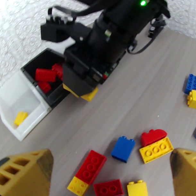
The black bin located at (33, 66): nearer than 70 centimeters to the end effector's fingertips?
yes

